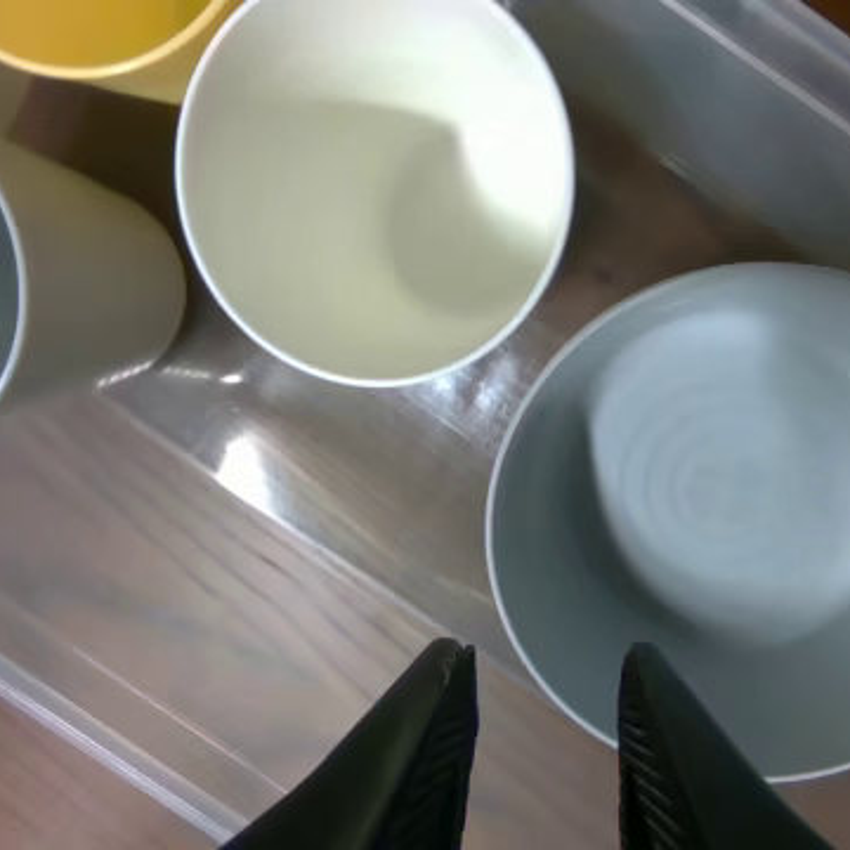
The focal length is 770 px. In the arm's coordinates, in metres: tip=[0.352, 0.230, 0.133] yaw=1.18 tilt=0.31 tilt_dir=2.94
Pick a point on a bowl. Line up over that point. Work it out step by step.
Bowl: at (768, 487)
Where the gripper would land: (566, 497)
Error right in the image ≈ 0.059 m
Error up in the image ≈ -0.001 m
Image right, in the arm's axes = (cos(yaw), sin(yaw)) = (cos(1.18), sin(1.18)) = (0.381, 0.925)
Image up, in the arm's axes = (-sin(yaw), cos(yaw)) = (-0.925, 0.381)
Move = error right × image right + error up × image up = 0.059 × (0.381, 0.925) + (-0.001) × (-0.925, 0.381) = (0.023, 0.054) m
New position = tip + move = (0.352, 0.230) + (0.023, 0.054) = (0.375, 0.284) m
Length of the move = √(0.023² + 0.054²) = 0.059 m
Already lined up (within 0.02 m)? 0.059 ≥ 0.02, so no
